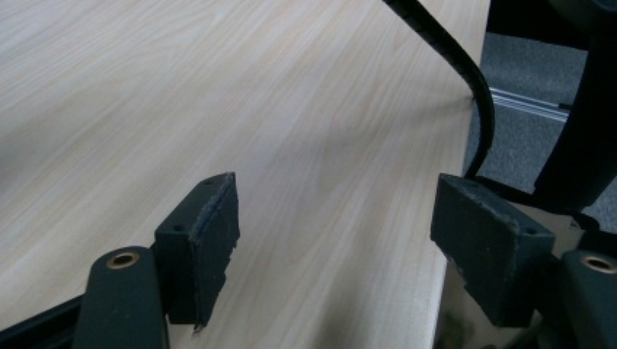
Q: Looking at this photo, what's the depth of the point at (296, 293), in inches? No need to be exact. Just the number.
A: 6
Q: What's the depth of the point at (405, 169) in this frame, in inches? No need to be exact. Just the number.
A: 7
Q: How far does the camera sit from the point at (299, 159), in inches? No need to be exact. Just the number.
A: 7
